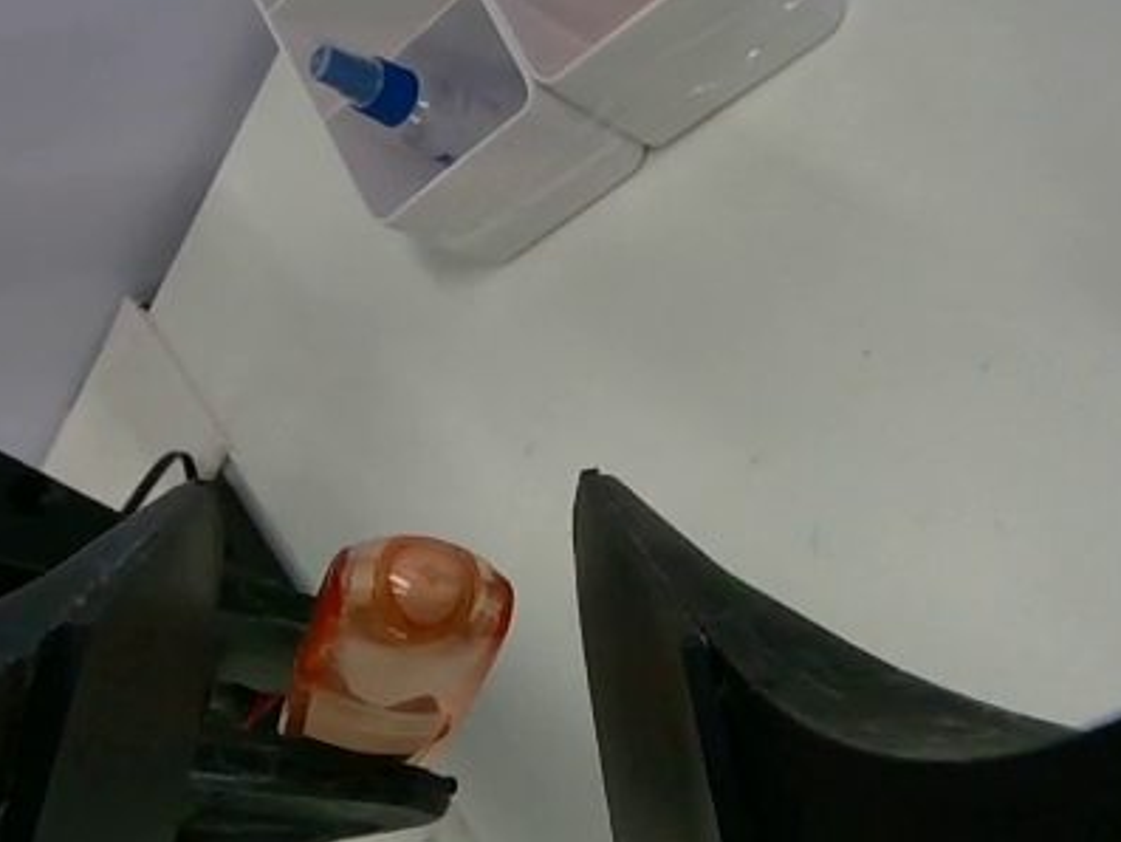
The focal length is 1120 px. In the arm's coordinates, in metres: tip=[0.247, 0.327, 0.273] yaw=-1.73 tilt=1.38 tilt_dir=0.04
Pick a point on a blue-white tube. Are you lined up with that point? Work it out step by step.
Blue-white tube: at (374, 91)
Where the gripper would land if it went straight down: (1061, 677)
Gap right in the image ≈ -0.148 m
Gap up in the image ≈ 0.215 m
Image right, in the arm's axes = (cos(yaw), sin(yaw)) = (cos(-1.73), sin(-1.73)) = (-0.159, -0.987)
Image up, in the arm's axes = (-sin(yaw), cos(yaw)) = (0.987, -0.159)
Move = gap right × image right + gap up × image up = -0.148 × (-0.159, -0.987) + 0.215 × (0.987, -0.159) = (0.236, 0.112) m
New position = tip + move = (0.247, 0.327) + (0.236, 0.112) = (0.483, 0.439) m
Distance to move = √(0.236² + 0.112²) = 0.261 m
Lined up (within 0.02 m)? 0.261 ≥ 0.02, so no
